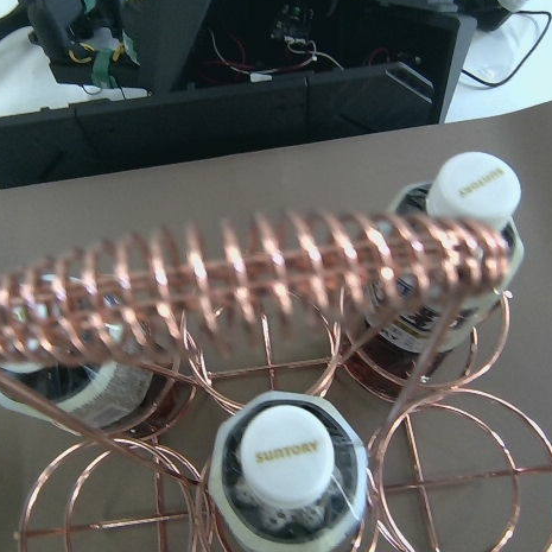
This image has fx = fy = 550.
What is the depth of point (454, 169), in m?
0.211
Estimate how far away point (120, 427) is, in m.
0.292
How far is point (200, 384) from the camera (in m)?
0.398
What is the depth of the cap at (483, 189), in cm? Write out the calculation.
Actual size ≈ 3.1 cm
Opposite edges: (434, 179), (520, 197)
Apparent size = √((520 - 434)² + (197 - 179)²) = 88 px
Depth = focal length × actual size / apparent size = 550 × 3.1 / 88 = 19.4 cm
